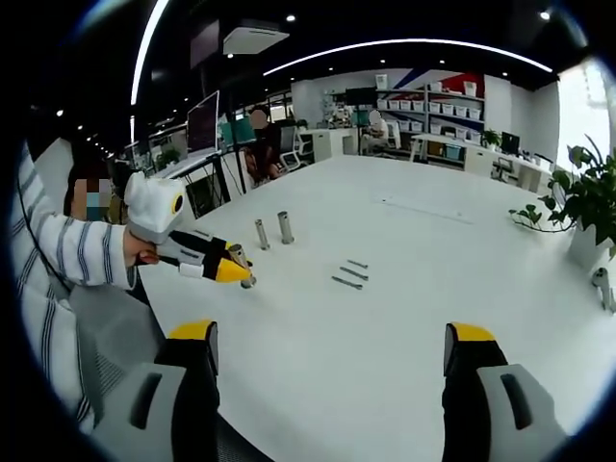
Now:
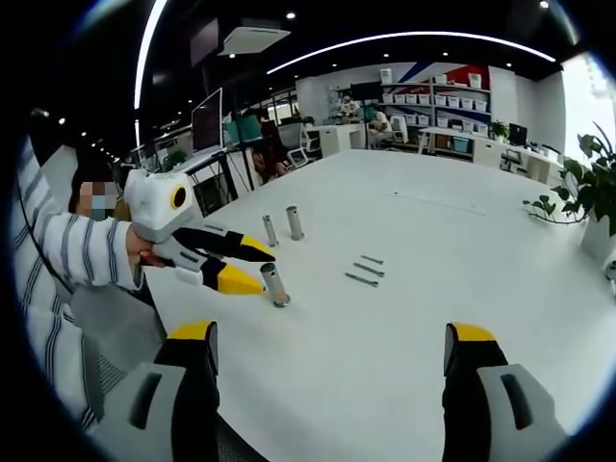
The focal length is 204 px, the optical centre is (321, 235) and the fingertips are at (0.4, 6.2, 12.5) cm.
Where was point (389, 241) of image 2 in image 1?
[376, 247]
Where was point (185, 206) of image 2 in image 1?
[180, 210]
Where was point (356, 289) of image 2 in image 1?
[343, 293]
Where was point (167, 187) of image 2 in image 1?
[170, 194]
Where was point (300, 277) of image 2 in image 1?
[290, 280]
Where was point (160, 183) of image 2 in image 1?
[162, 190]
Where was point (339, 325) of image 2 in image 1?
[325, 326]
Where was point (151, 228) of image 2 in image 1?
[154, 231]
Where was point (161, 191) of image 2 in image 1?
[164, 197]
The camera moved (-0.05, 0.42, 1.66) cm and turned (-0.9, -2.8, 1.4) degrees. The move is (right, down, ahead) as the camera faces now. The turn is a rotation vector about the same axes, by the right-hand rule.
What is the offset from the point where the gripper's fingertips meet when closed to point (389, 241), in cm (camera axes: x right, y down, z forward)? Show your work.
Same point in image 1: (376, 247)
Lens distortion: small
With the camera's turn undone = (376, 247) rotated by (0.9, 2.8, -1.4) degrees = (387, 242)
Shift in x = 387 - 389 = -2 px, too small to triangulate
Estimated depth ≈ 35.3 cm
Right of the camera ≈ 12.2 cm
Down from the camera ≈ 1.0 cm
Offset = (right, down, depth) - fingertips = (12.2, 1.0, 35.3) - (0.4, 6.2, 12.5) = (11.8, -5.2, 22.8) cm
If I closed now, would that point be between the fingertips? no
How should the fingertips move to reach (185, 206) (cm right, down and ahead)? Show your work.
Same point in image 1: (180, 210)
Lens distortion: too large to triangulate
Estimated depth ≈ 19.9 cm
Right of the camera ≈ -16.0 cm
Down from the camera ≈ -3.4 cm
Offset = (right, down, depth) - fingertips = (-16.0, -3.4, 19.9) - (0.4, 6.2, 12.5) = (-16.4, -9.6, 7.4) cm
If I closed now, would that point be between the fingertips? no
